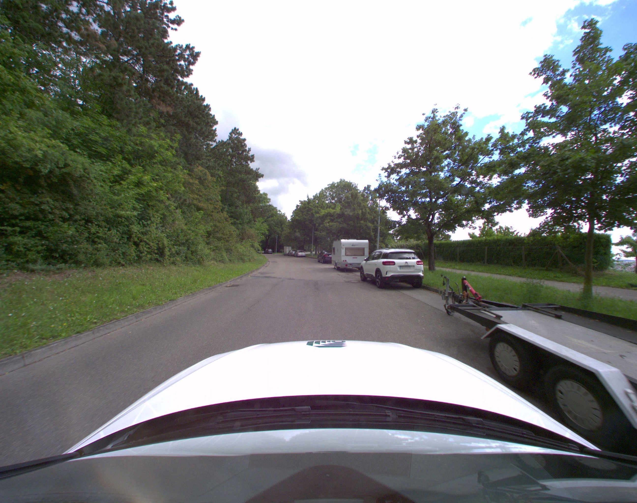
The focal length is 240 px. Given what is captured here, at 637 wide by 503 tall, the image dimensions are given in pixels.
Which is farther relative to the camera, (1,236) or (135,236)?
(135,236)

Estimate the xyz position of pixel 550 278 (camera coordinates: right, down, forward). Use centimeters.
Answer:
(1300, 159, 1362)

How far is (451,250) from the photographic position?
24.2 m

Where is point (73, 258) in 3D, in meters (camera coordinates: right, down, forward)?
(-7.18, 0.23, 6.87)

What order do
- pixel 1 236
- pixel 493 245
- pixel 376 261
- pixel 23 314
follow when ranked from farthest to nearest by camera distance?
pixel 493 245, pixel 376 261, pixel 1 236, pixel 23 314

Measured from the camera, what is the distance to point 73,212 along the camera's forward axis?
20.9 ft

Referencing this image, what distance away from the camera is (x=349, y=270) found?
1891 cm

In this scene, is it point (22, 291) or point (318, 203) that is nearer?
point (22, 291)

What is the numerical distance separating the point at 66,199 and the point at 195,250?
6.27 m

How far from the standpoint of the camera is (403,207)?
50.2ft

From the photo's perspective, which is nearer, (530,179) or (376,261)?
(530,179)

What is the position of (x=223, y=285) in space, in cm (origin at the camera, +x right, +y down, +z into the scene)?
(-442, 155, 1057)

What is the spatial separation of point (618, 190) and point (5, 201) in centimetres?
1396

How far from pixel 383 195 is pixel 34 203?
14514 mm

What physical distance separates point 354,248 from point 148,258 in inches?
500

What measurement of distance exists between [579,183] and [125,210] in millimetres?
13393

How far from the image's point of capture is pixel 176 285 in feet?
26.7

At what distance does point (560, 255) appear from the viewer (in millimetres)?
13892

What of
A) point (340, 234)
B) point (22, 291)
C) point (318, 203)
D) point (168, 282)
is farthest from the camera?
point (318, 203)

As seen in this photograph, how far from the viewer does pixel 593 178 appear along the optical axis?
20.5 feet

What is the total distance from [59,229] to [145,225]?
3.22 m

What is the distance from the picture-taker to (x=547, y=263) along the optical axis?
15195mm

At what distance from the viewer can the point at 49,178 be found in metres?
5.87
